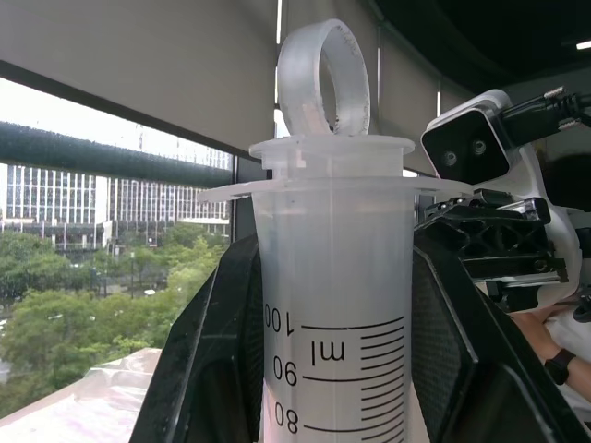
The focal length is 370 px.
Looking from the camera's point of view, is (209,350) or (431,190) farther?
(431,190)

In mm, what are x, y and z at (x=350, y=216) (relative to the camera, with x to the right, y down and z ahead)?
(11, -1, 72)

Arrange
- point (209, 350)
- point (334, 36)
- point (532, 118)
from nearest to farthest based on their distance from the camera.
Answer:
point (209, 350) < point (334, 36) < point (532, 118)

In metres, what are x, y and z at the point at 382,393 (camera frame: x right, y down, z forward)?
(0.019, 0.037, 0.077)

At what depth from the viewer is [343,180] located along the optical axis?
7.1 centimetres

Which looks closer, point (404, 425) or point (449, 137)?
point (404, 425)

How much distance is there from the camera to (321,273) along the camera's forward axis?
0.241 ft

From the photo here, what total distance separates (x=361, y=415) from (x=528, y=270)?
9.1 centimetres

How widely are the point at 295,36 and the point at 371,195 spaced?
39mm

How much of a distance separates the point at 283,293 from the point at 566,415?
0.169 feet

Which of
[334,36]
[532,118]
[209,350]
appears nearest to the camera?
[209,350]

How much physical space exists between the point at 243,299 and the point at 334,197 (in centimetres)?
2.6

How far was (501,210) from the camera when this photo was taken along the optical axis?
132mm

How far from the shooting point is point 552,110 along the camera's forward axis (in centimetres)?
15.1

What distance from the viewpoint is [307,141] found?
0.075 meters

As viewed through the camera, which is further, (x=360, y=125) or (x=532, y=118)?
(x=532, y=118)

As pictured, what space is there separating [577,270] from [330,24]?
0.458 ft

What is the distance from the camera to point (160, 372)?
60mm

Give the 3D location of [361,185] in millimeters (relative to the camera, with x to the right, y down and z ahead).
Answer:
(13, -7, 72)

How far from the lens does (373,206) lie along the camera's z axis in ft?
0.239

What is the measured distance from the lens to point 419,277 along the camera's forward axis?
0.262 ft

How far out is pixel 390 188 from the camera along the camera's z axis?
0.074 m
